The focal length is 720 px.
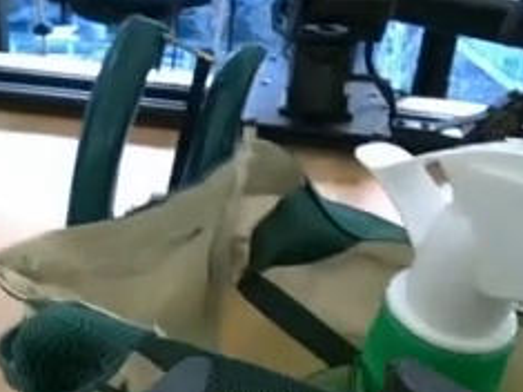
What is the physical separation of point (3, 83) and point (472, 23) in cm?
65.6

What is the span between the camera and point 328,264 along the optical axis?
0.23 meters

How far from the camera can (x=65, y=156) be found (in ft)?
1.89

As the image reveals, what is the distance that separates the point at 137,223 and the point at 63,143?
41.8cm

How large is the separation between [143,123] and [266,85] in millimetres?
123

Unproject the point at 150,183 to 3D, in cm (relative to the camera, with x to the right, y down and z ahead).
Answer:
(-8.4, -0.8, 54.3)

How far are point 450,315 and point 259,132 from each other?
18.78 inches

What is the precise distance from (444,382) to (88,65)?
710 millimetres

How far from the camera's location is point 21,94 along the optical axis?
655 mm

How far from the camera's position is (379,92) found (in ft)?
2.32

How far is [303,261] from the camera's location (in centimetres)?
22.6

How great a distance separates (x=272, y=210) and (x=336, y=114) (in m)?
0.42

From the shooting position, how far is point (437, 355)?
0.521 ft

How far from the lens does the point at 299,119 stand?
634 millimetres

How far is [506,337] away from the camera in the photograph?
160 millimetres

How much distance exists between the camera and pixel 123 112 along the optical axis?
0.23 meters

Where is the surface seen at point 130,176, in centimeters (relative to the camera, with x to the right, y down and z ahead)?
(-10.1, -1.4, 55.1)

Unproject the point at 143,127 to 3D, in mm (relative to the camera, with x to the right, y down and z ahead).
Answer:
(-106, -60, 647)
